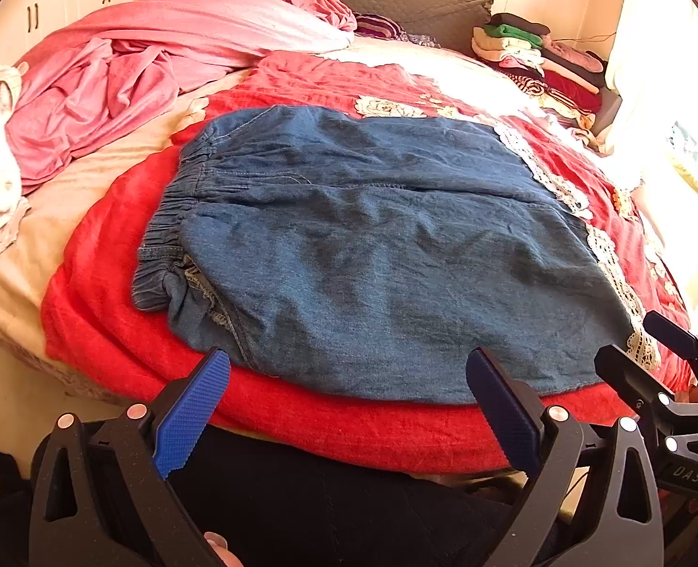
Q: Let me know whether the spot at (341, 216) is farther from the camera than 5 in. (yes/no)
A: yes
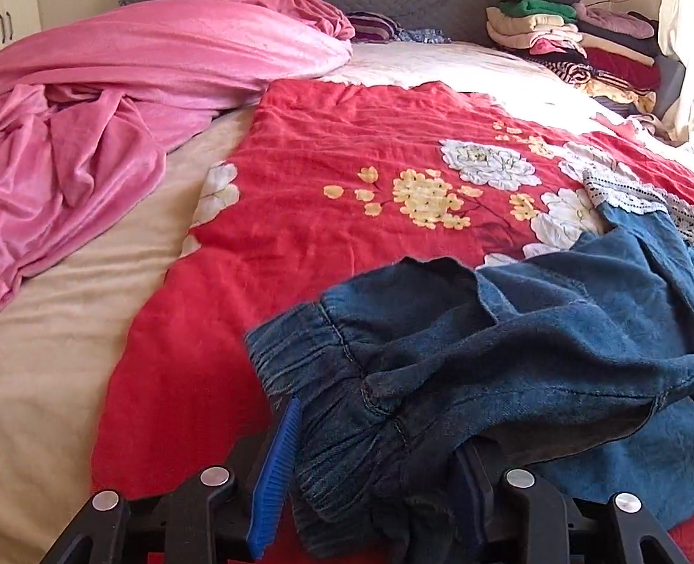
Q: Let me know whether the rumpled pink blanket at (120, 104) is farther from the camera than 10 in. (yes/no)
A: yes
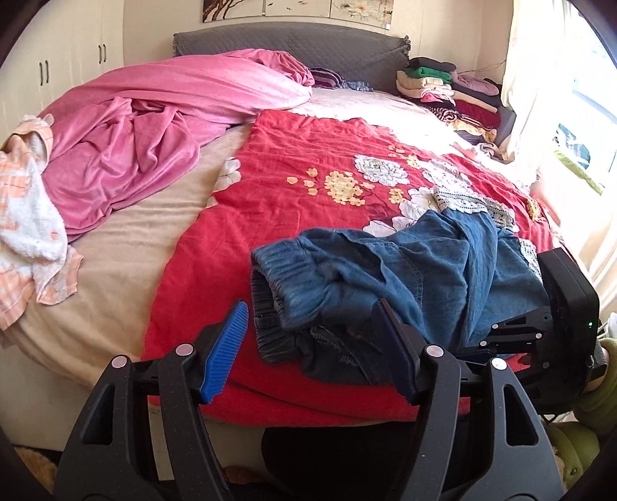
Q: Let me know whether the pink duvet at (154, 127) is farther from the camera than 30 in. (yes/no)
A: no
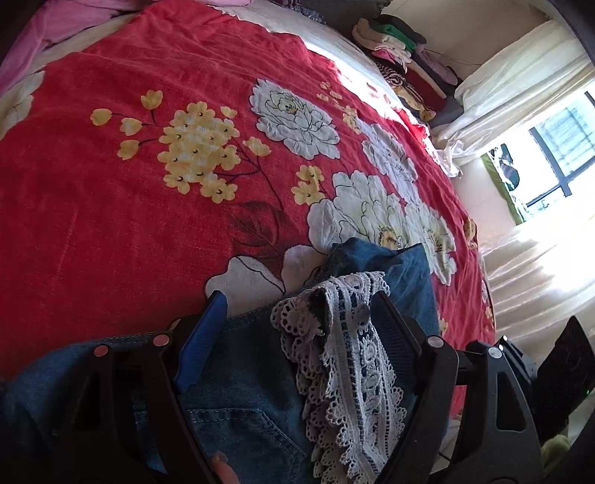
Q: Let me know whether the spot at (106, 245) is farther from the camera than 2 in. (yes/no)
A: yes
